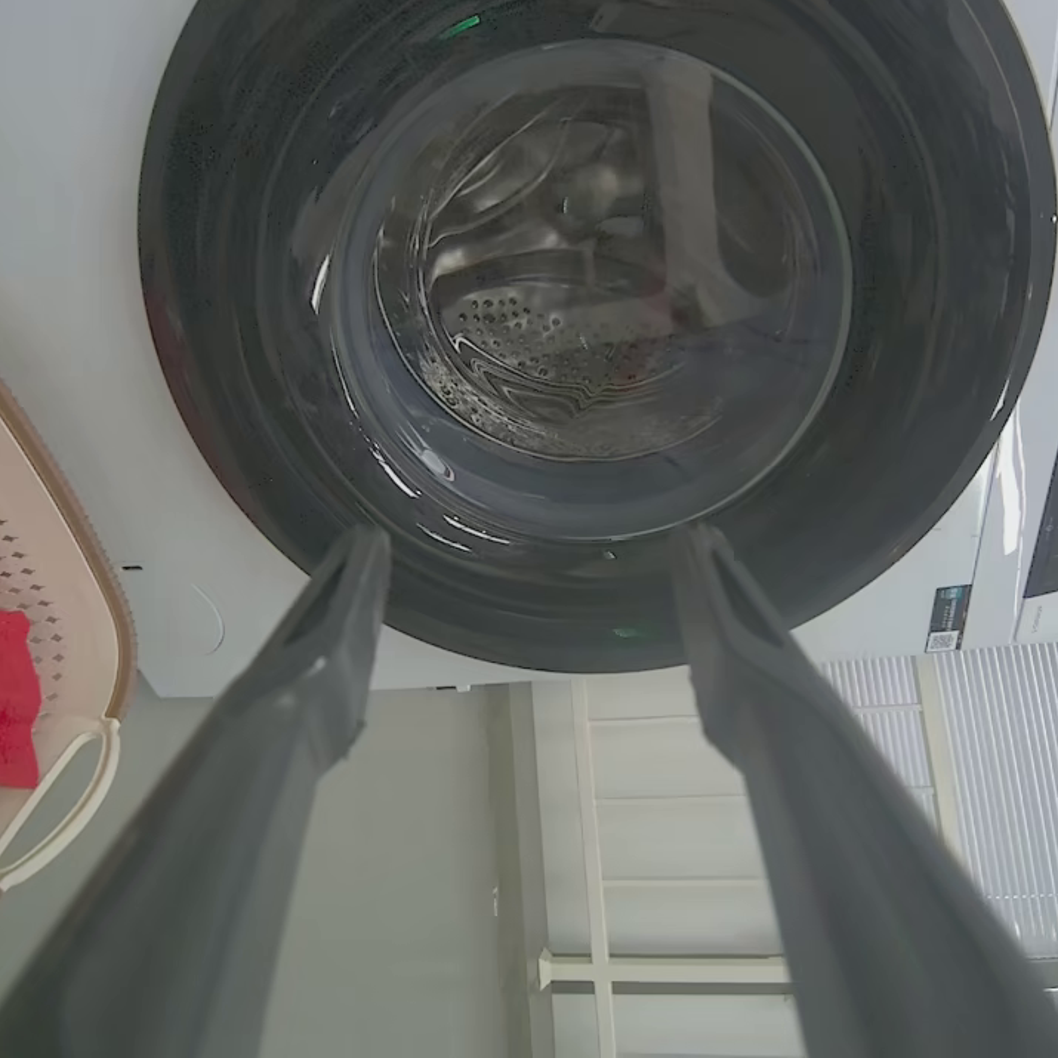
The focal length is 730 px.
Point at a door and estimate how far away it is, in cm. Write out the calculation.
Pixel: (218, 287)
Endpoints: (153, 332), (1038, 332)
Size in the image = 1038 − 153 = 885 px
Physical size ≈ 50.4 cm
Depth = focal length × physical size / size in the image = 730 × 50.4 / 885 = 41.6 cm
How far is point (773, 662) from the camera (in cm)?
7.3
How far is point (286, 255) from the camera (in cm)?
41.6
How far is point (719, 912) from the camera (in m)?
1.671
